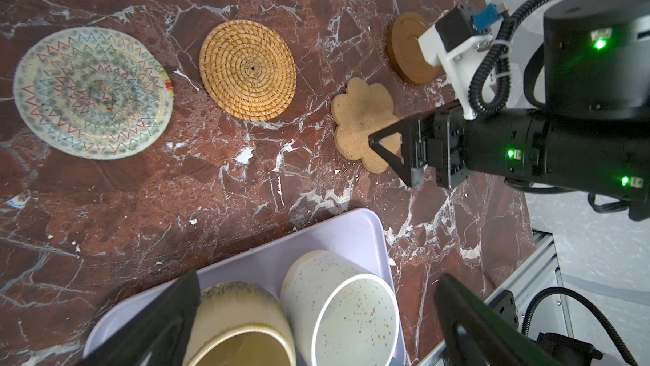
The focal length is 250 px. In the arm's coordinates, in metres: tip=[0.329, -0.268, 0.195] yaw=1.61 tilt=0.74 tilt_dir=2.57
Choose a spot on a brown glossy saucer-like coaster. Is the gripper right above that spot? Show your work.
Brown glossy saucer-like coaster: pixel (415, 71)
Going straight down, the gripper lands at: (231, 222)
Error right in the image ~ 0.269 m
Error up in the image ~ 0.199 m
Image right, in the arm's axes = (cos(yaw), sin(yaw)) = (cos(1.61), sin(1.61)) = (-0.039, 0.999)
Image up, in the arm's axes = (-sin(yaw), cos(yaw)) = (-0.999, -0.039)
Move = error right * image right + error up * image up = 0.269 * (-0.039, 0.999) + 0.199 * (-0.999, -0.039) = (-0.209, 0.261) m
New position = tip + move = (0.329, -0.268) + (-0.209, 0.261) = (0.120, -0.007) m
Length of the move = sqrt((-0.209)**2 + 0.261**2) = 0.334 m
Lined up (within 0.02 m)? 0.334 >= 0.02, so no
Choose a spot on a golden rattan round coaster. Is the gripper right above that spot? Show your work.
Golden rattan round coaster: pixel (246, 59)
Going straight down, the gripper lands at: (231, 222)
Error right in the image ~ 0.008 m
Error up in the image ~ 0.165 m
Image right, in the arm's axes = (cos(yaw), sin(yaw)) = (cos(1.61), sin(1.61)) = (-0.039, 0.999)
Image up, in the arm's axes = (-sin(yaw), cos(yaw)) = (-0.999, -0.039)
Move = error right * image right + error up * image up = 0.008 * (-0.039, 0.999) + 0.165 * (-0.999, -0.039) = (-0.165, 0.002) m
New position = tip + move = (0.329, -0.268) + (-0.165, 0.002) = (0.164, -0.266) m
Length of the move = sqrt((-0.165)**2 + 0.002**2) = 0.165 m
Lined up (within 0.02 m)? 0.165 >= 0.02, so no
